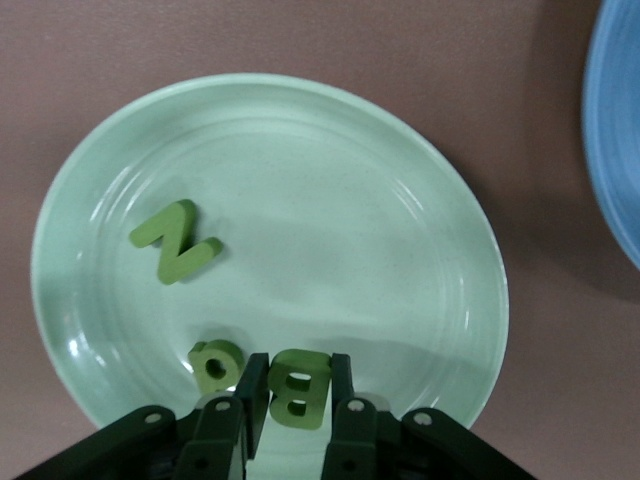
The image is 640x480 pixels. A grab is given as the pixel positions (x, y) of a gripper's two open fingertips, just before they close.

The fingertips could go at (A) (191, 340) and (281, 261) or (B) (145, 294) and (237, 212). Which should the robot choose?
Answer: B

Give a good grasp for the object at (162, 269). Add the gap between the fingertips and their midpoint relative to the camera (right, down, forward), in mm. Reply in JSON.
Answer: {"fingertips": [[167, 287], [191, 189]], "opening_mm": 50, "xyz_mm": [-65, -2, 174]}

